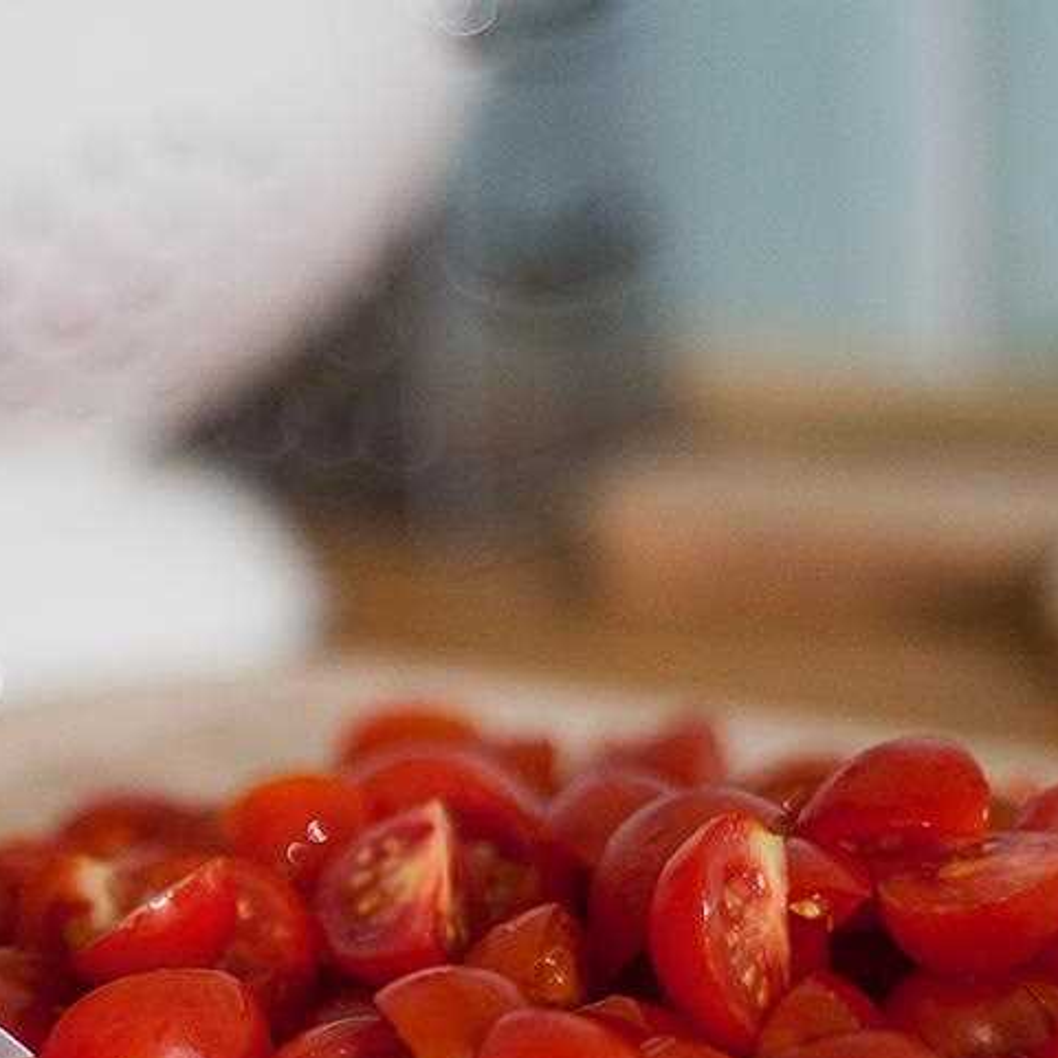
Determine the physical width of the sliced tomato located at (722, 929). [mm] A rough figure will do.

15 mm.

What is the longest dimension of the sliced tomato located at (722, 929)?
Options: 47 mm | 25 mm

25 mm

What's the depth of the sliced tomato located at (722, 929) in this frame?
Options: 1741 mm | 480 mm | 914 mm

480 mm

